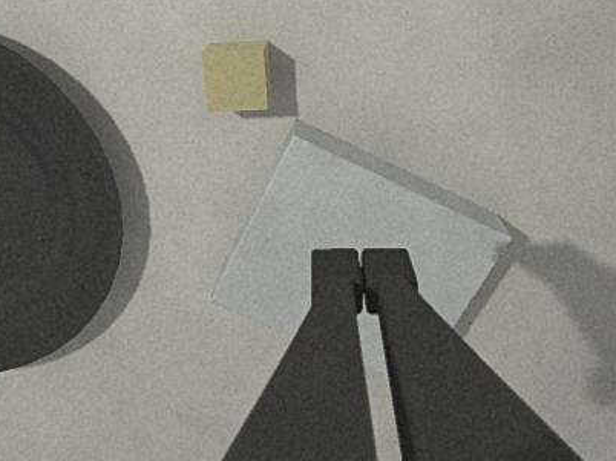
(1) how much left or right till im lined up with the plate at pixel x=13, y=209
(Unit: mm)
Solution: 141 mm left
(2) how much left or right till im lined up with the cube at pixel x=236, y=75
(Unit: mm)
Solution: 38 mm left
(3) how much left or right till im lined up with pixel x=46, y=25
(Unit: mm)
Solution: 116 mm left
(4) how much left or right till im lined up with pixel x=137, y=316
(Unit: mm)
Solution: 93 mm left
